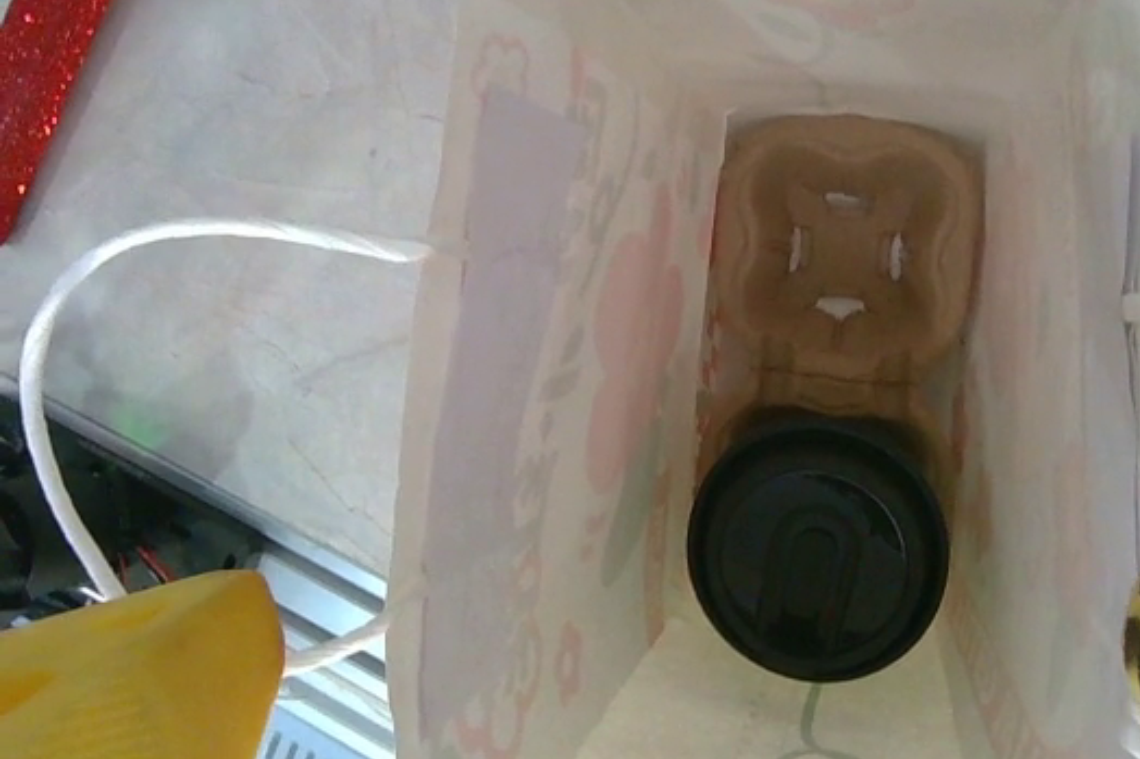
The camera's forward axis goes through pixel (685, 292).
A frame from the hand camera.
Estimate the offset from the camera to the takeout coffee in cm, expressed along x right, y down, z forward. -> (4.4, 8.4, 28.0)
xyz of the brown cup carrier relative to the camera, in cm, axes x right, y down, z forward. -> (7.1, -2.5, 38.4)
